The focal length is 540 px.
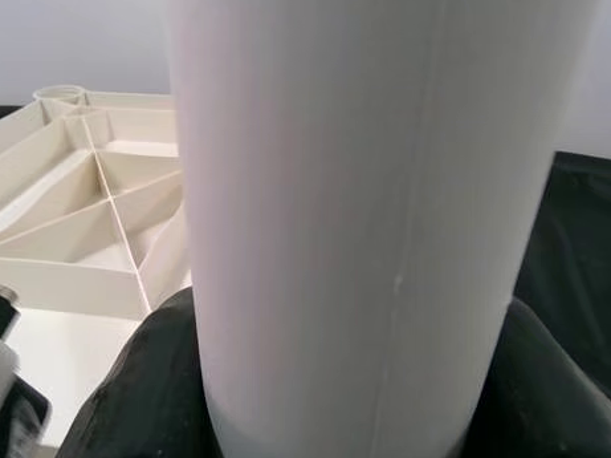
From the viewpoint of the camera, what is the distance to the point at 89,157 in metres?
0.422

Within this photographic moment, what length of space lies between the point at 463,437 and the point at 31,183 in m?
0.420

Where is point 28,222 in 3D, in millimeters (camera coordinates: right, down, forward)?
(-184, -4, 346)

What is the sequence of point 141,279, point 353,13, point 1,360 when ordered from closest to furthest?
point 353,13
point 1,360
point 141,279

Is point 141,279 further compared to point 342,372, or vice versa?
point 141,279

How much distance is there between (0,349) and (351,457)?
0.075m

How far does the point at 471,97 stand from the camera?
0.053 m

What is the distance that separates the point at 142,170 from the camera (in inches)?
16.55

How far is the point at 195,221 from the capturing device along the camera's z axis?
55 millimetres

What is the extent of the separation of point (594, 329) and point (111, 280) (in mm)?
272

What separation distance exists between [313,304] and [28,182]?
1.376 ft

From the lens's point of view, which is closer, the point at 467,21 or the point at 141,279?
the point at 467,21

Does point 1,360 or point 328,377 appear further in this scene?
point 1,360

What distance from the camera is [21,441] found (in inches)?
3.91

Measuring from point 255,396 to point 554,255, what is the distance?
37.4cm

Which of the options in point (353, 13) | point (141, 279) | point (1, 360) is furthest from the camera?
point (141, 279)

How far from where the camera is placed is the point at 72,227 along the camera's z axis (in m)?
0.334

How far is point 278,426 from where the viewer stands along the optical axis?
0.056 meters

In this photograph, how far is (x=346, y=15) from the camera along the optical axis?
0.160 ft

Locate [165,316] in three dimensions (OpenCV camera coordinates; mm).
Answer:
(-19, 12, 71)

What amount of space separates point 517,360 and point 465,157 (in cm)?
2.6

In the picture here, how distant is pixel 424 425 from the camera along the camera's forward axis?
57 millimetres

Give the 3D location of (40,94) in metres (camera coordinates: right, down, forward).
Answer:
(-0.260, -0.131, 0.515)
